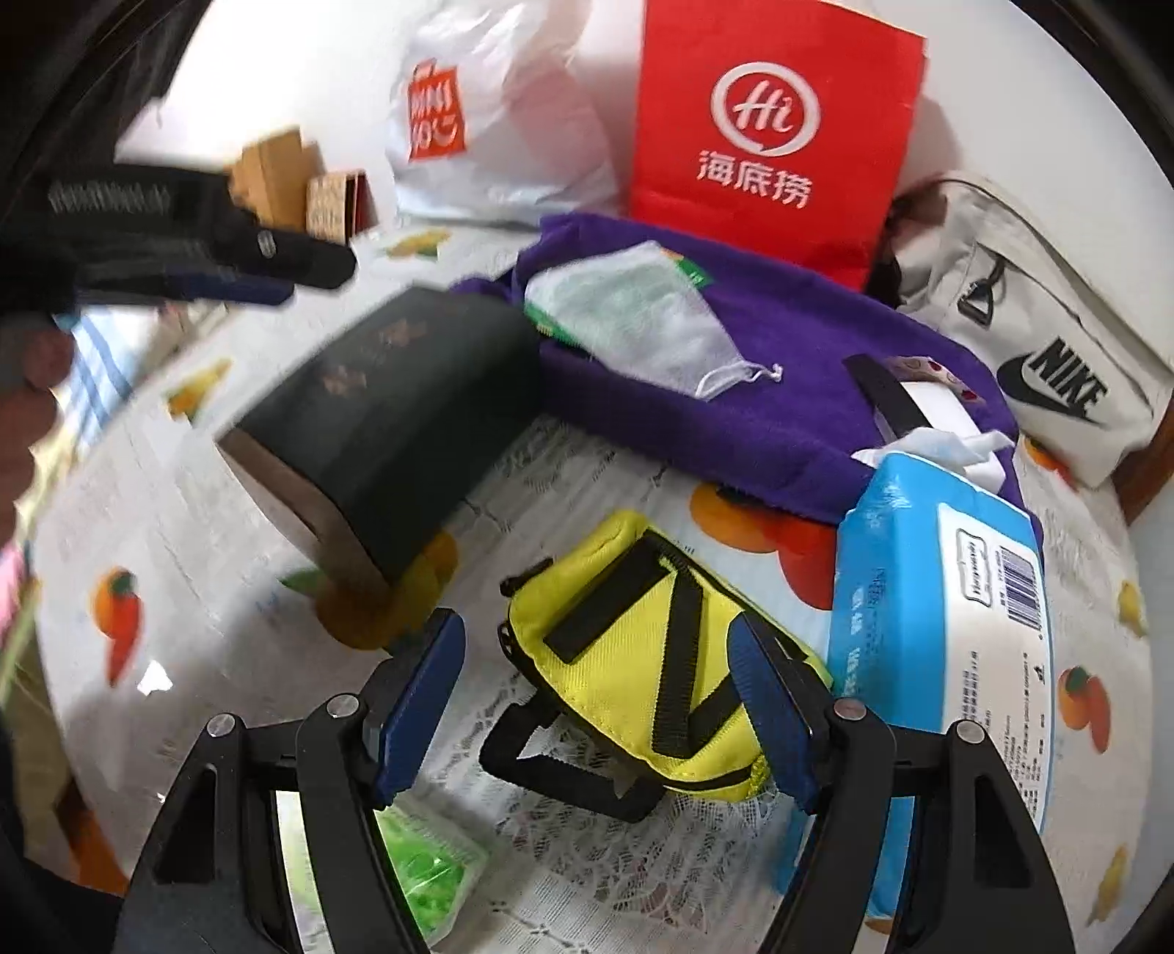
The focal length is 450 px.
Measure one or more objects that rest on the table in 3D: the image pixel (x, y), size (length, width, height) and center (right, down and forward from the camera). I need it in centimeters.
1. black box: [365, 452], [11.8, 6.9, 6.1], [-7.6, -1.7, 16.8] cm

